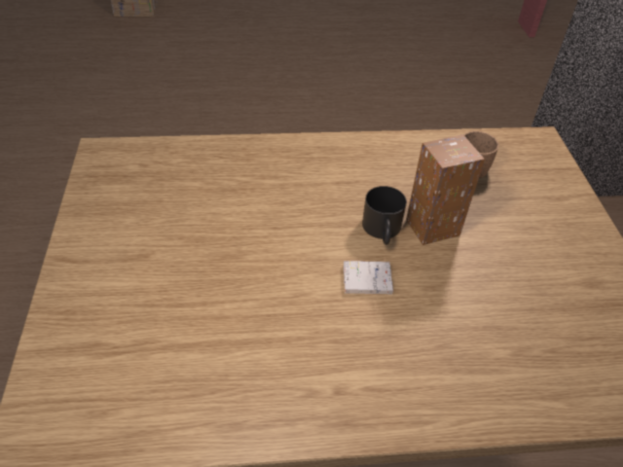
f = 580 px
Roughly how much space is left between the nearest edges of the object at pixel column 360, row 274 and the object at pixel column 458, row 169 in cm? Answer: 8.1 cm.
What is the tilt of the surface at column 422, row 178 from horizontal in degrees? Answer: 90°.
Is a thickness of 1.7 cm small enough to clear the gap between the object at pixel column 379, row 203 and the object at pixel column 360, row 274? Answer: Yes.
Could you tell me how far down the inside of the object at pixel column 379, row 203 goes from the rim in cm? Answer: 6.1 cm.
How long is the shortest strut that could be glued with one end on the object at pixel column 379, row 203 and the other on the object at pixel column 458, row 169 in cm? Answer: 1.2 cm.
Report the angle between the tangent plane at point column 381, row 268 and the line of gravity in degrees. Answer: 90°.
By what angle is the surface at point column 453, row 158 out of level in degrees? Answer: 0°.
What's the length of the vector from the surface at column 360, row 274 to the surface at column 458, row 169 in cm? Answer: 23.0 cm.
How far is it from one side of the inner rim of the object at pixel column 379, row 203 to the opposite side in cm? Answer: 7.1 cm.
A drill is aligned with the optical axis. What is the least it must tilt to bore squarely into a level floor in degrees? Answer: 44°.
